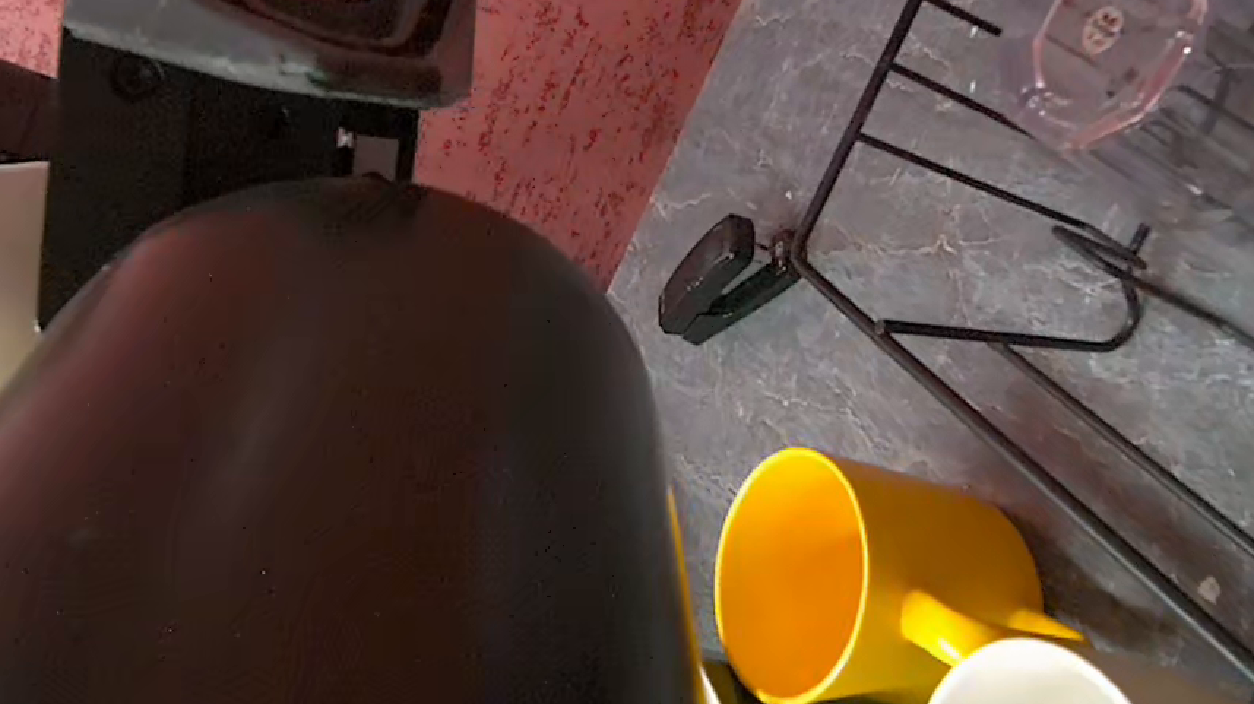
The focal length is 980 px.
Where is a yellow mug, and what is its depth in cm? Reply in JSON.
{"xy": [876, 573], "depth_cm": 31.4}
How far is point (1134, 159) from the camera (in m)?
0.274
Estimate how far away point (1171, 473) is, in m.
0.335
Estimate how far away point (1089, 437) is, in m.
0.369
